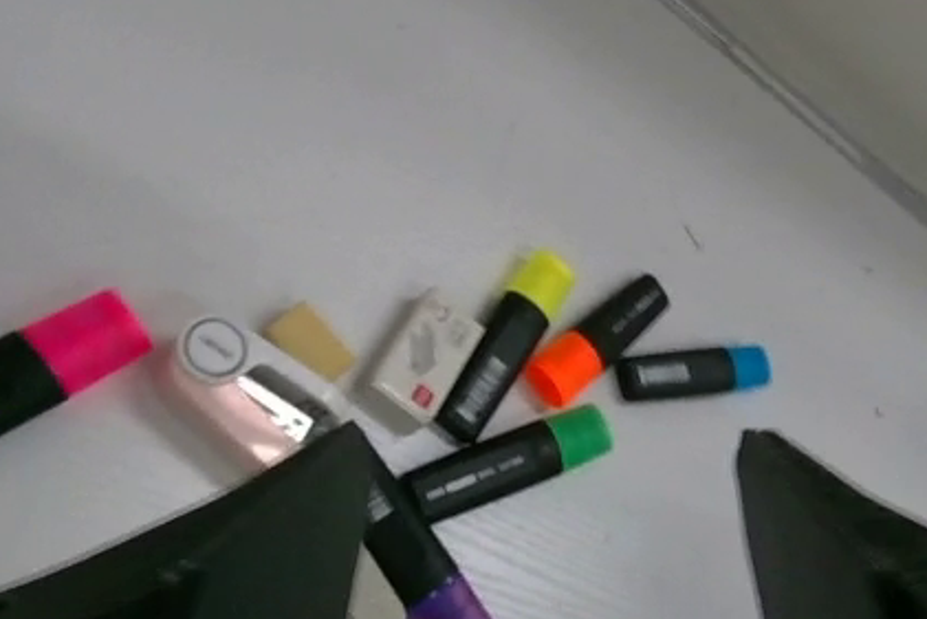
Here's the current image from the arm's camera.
Query: As seen in the photo, which lies farther from the camera: the pink cap or the blue-capped marker?
Result: the blue-capped marker
Query: Can you tell whether the pink cap is broader than 4.1 cm? True or false?
Result: false
Query: how far away is the blue-capped marker near column 714, row 371 from the pink cap near column 86, row 340
Roughly is fine.
Result: 30 cm
